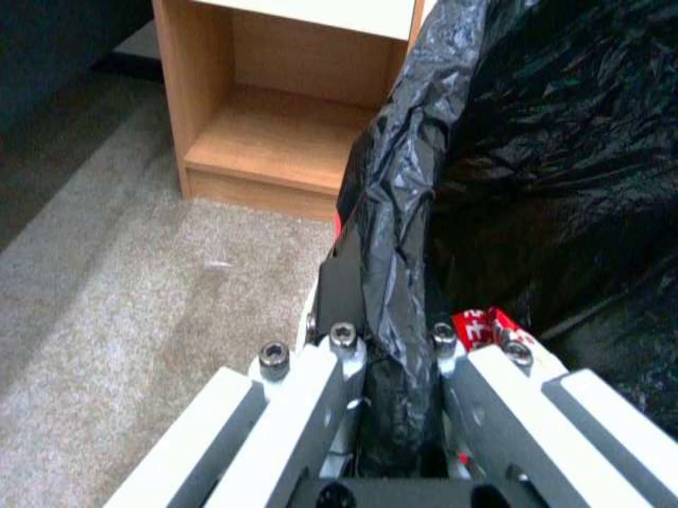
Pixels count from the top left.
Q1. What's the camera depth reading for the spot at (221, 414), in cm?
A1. The image puts the spot at (221, 414) at a depth of 7.4 cm.

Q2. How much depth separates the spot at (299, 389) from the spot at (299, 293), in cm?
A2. The extra depth of the spot at (299, 293) over the spot at (299, 389) is 49.4 cm.

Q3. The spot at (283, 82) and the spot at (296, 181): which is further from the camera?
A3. Comparing the spot at (283, 82) with the spot at (296, 181), the object at greater depth is the spot at (283, 82).

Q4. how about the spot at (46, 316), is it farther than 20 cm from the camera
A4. Yes.

